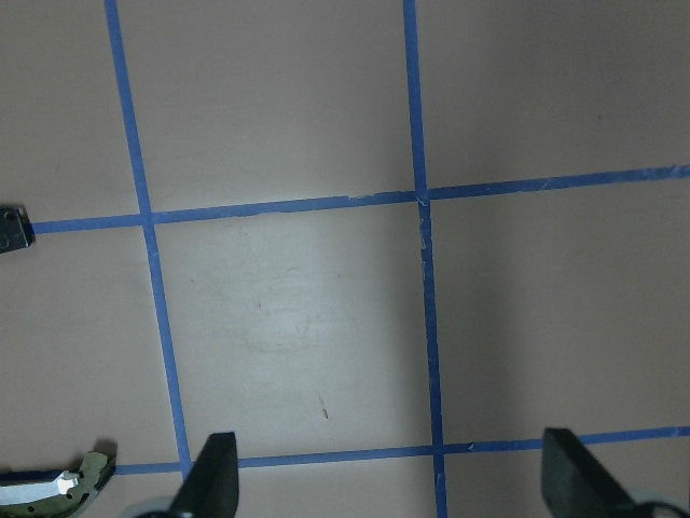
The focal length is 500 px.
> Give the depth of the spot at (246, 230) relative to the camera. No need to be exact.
Close to 43 cm.
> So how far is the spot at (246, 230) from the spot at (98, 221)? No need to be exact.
That's roughly 13 cm.
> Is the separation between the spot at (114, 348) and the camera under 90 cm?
Yes.
